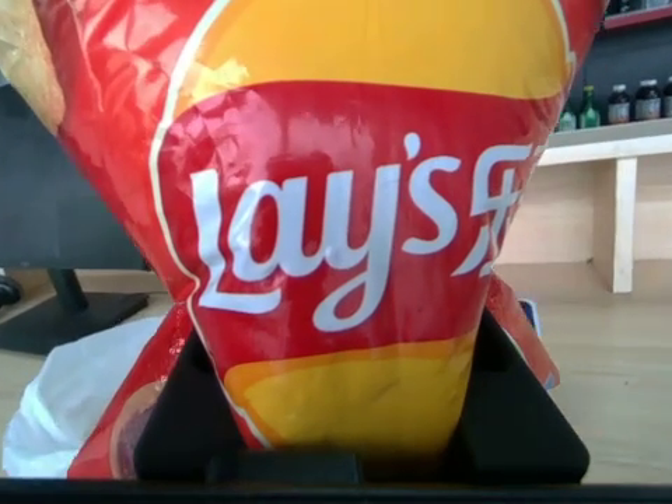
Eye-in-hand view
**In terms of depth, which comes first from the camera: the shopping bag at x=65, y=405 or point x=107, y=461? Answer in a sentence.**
Point x=107, y=461 is closest.

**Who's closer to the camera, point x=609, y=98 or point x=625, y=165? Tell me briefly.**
Point x=625, y=165, by the look of it.

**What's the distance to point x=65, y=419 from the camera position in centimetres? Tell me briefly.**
34.6 cm or so.

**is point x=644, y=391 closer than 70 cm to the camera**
Yes

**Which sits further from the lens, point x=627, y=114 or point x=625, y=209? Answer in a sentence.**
Point x=627, y=114 is the farther one.

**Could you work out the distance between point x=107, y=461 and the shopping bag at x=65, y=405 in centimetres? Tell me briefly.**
Roughly 33.5 cm in a straight line.

